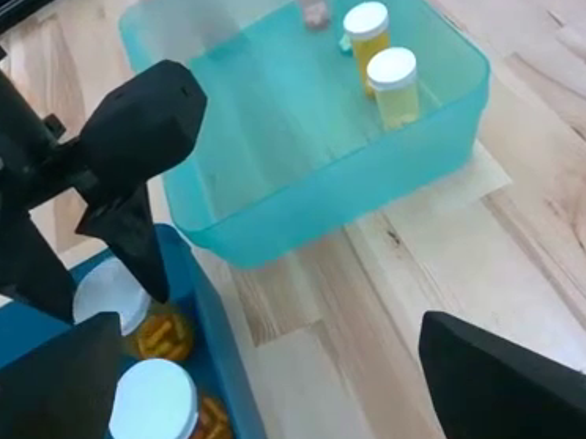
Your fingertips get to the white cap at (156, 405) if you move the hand 41 millimetres to the left, 99 millimetres down and 105 millimetres forward.
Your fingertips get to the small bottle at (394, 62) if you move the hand 87 millimetres to the right, 53 millimetres up and 211 millimetres forward.
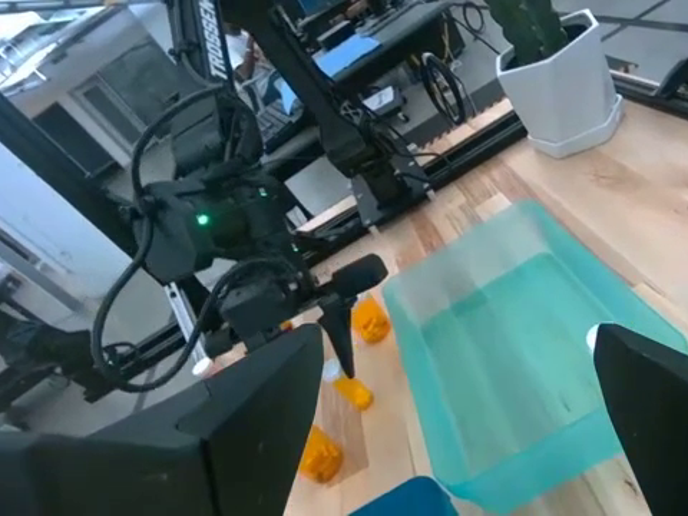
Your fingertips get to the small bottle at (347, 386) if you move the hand 78 millimetres to the left, 226 millimetres down and 304 millimetres forward.
